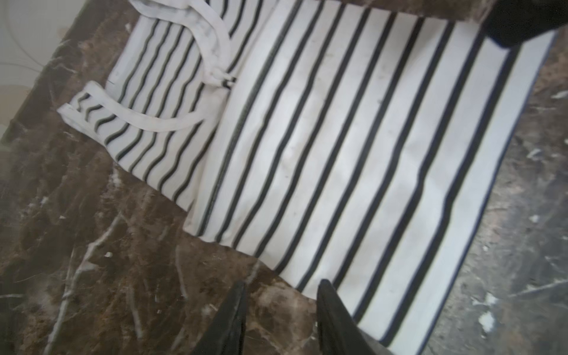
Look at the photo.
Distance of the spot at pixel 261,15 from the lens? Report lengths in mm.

183 mm or so.

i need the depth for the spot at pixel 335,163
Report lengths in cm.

Its depth is about 14.3 cm.

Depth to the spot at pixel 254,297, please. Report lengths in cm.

Maybe 15.4 cm.

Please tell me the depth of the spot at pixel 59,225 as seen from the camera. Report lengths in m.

Maybe 0.205 m.

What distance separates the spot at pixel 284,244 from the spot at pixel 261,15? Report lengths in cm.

Best guess: 19.1 cm.

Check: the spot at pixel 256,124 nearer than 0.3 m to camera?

Yes

